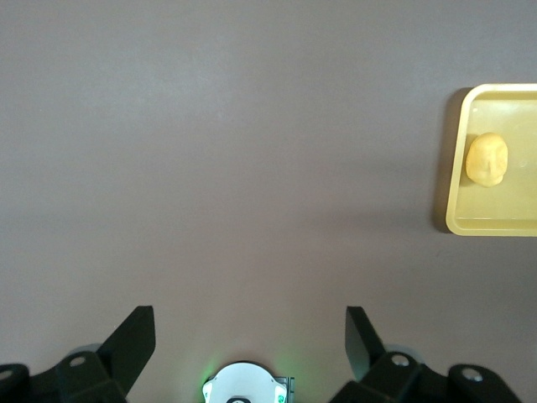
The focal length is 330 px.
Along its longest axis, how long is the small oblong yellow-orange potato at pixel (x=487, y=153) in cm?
9.1
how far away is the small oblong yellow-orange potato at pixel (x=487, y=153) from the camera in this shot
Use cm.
54.5
